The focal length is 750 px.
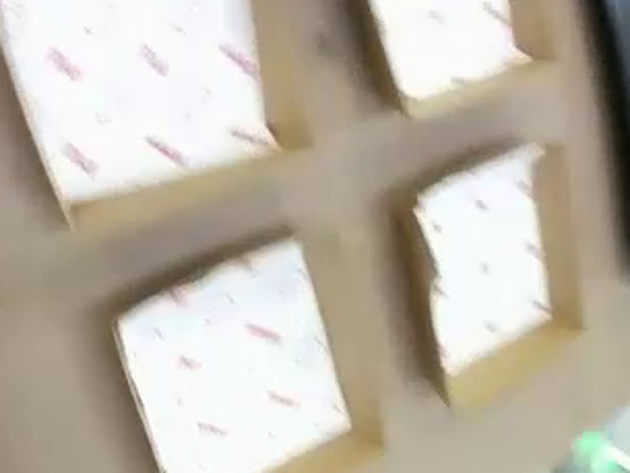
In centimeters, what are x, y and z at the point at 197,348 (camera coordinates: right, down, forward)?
(-6.2, 5.9, 38.9)

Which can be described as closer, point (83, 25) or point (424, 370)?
point (83, 25)

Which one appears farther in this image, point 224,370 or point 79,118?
point 224,370

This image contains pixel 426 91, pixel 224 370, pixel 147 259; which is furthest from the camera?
pixel 426 91

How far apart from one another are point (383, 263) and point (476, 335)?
100mm

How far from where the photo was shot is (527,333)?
522 mm

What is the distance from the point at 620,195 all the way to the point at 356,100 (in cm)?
25.9

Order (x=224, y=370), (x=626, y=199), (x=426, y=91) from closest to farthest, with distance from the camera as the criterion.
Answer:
(x=224, y=370) < (x=426, y=91) < (x=626, y=199)

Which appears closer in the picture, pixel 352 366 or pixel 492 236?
pixel 352 366

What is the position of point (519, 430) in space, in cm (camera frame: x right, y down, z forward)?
(15.7, 14.1, 53.7)

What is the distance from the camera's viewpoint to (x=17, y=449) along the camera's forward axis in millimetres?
345

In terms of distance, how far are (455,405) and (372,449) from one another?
65 millimetres

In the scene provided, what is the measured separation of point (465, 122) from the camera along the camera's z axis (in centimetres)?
46.2

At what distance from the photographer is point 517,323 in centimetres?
51.7

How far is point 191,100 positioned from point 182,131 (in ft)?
0.053

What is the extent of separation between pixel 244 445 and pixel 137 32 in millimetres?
235

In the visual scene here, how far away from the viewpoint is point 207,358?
39.3 centimetres

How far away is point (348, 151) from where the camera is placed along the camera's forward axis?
419mm

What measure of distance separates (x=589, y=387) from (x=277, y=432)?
28.9cm

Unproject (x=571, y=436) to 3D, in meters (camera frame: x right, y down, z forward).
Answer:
(0.213, 0.157, 0.574)

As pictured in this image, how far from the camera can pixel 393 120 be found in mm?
433

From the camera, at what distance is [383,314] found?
1.478 ft

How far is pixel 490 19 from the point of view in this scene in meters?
0.462
